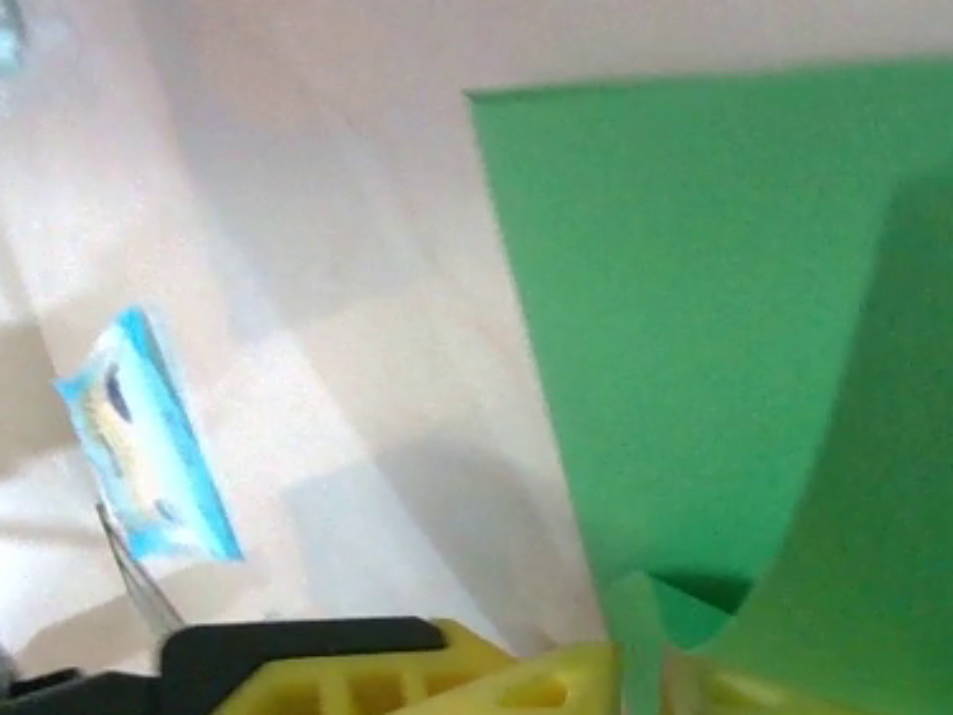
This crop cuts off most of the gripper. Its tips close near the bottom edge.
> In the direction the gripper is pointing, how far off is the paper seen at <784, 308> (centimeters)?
About 1.0 cm.
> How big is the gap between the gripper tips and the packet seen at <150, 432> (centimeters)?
That's about 31.1 cm.
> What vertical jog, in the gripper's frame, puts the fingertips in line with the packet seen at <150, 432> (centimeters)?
It's 11.9 cm down in the gripper's frame.
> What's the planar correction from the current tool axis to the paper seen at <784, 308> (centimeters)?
Shift 1.2 cm to the right and 3.5 cm up.
